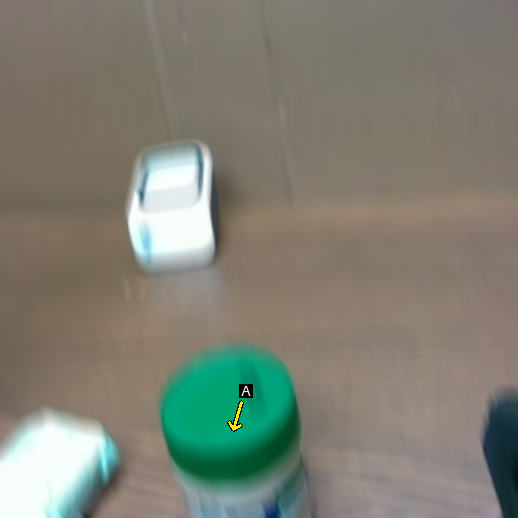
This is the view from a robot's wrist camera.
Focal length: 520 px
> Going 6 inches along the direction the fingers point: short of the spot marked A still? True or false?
False
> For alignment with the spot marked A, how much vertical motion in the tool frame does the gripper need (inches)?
A correction of 4.1 inches down.
